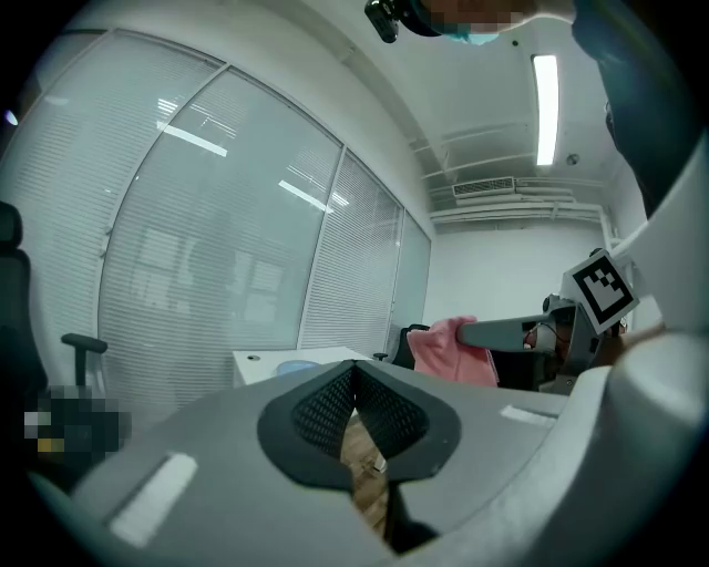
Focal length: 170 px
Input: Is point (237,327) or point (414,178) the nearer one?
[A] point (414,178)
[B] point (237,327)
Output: [B] point (237,327)
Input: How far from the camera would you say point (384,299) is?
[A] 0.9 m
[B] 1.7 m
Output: [B] 1.7 m
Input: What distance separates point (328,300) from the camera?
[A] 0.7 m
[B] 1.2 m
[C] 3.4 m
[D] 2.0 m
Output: [B] 1.2 m
